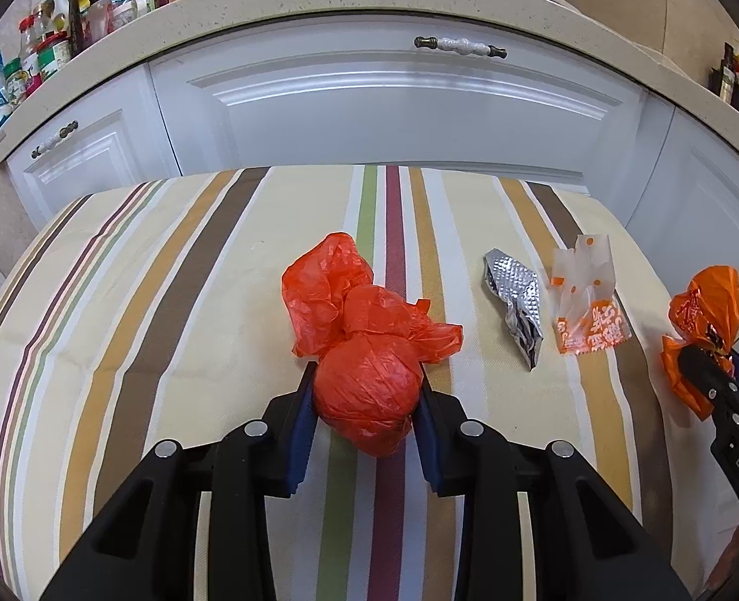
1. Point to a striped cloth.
(167, 273)
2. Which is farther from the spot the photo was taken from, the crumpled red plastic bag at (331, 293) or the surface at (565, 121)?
The surface at (565, 121).
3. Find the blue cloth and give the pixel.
This image doesn't seem to have a blue cloth in it.
